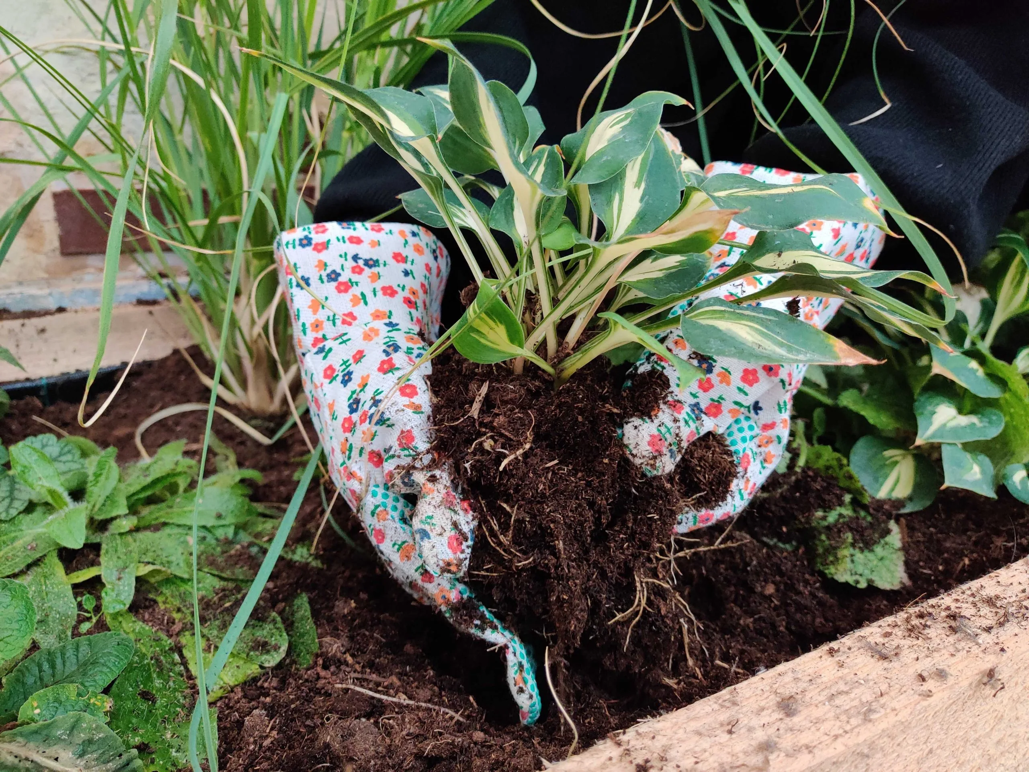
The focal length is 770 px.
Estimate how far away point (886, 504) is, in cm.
47.4
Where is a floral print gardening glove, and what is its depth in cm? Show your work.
Pixel: (382, 416)
Edge pixels: (328, 222), (522, 721)
Span in pixels = sqrt((522 - 328)^2 + (721 - 222)^2) = 535 px
Real span ≈ 25.3 cm
Depth = focal length * real span / span in pixels = 770 * 25.3 / 535 = 36.4 cm
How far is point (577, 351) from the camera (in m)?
0.332
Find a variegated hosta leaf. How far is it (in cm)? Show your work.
Pixel: (821, 261)
Edge pixels: (751, 245), (945, 290)
Span in pixels = sqrt((945 - 751)^2 + (290 - 245)^2) = 199 px
Real span ≈ 7.7 cm
Depth = focal length * real span / span in pixels = 770 * 7.7 / 199 = 29.8 cm
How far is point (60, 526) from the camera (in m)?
0.396
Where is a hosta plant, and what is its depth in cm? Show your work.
Pixel: (611, 230)
Edge pixels: (267, 56), (945, 344)
Span in pixels = sqrt((945 - 267)^2 + (344 - 56)^2) = 737 px
Real span ≈ 28.2 cm
Depth = focal length * real span / span in pixels = 770 * 28.2 / 737 = 29.5 cm
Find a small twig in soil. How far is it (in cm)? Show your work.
Pixel: (399, 700)
Edge pixels: (333, 684), (465, 719)
Span in pixels = sqrt((465 - 333)^2 + (719 - 684)^2) = 137 px
Real span ≈ 6.4 cm
Depth = focal length * real span / span in pixels = 770 * 6.4 / 137 = 36.0 cm
